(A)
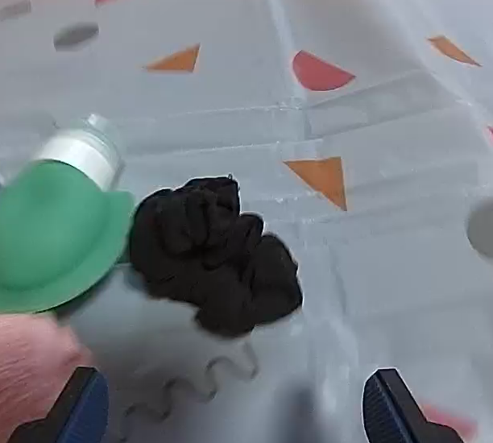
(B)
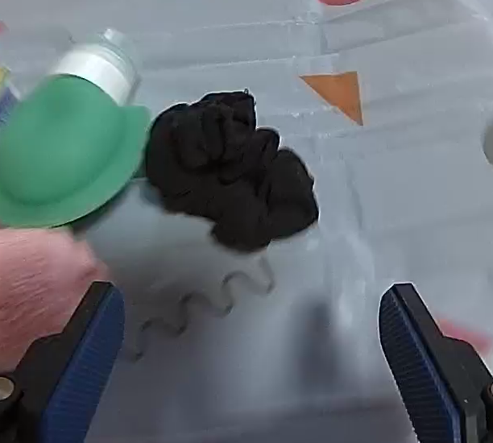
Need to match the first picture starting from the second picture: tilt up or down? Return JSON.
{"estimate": "up"}

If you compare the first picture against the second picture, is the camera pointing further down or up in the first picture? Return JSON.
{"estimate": "up"}

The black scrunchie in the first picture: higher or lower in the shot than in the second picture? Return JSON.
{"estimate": "lower"}

